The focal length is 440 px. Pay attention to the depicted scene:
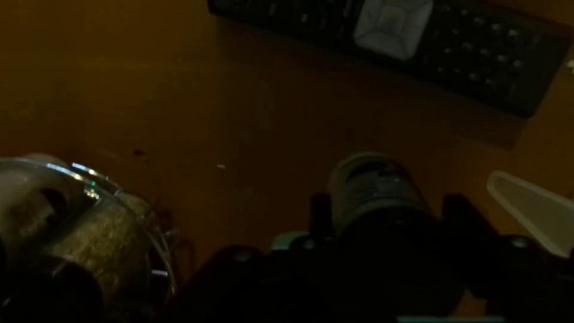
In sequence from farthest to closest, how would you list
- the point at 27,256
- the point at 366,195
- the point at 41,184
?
the point at 41,184
the point at 27,256
the point at 366,195

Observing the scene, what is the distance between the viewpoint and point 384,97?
268 mm

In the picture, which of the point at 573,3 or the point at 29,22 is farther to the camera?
the point at 29,22

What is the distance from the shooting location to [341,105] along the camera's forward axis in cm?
27.2

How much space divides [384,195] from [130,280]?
164mm

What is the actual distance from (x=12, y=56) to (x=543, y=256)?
0.303 m

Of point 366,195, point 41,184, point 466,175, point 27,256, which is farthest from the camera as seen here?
point 466,175

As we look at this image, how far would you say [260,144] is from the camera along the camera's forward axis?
11.26 inches

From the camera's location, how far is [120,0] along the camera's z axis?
265 millimetres

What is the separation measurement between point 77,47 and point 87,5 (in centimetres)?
2.6

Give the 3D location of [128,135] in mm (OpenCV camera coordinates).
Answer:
(-102, -17, 292)

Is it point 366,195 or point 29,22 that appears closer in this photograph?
point 366,195

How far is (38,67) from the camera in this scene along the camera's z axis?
28.2 centimetres

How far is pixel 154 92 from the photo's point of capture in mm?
281

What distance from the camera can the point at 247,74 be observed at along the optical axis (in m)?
0.272

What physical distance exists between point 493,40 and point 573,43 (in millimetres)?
42

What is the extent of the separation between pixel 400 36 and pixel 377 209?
114mm

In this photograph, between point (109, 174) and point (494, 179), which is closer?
point (494, 179)

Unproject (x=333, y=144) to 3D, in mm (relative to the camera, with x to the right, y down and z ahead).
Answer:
(30, -11, 281)

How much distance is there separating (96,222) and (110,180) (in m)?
0.050

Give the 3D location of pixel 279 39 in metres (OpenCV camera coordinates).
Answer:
(-0.004, -0.072, 0.263)

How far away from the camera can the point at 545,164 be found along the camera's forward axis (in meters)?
0.271

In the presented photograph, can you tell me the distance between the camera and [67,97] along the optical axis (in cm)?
28.7
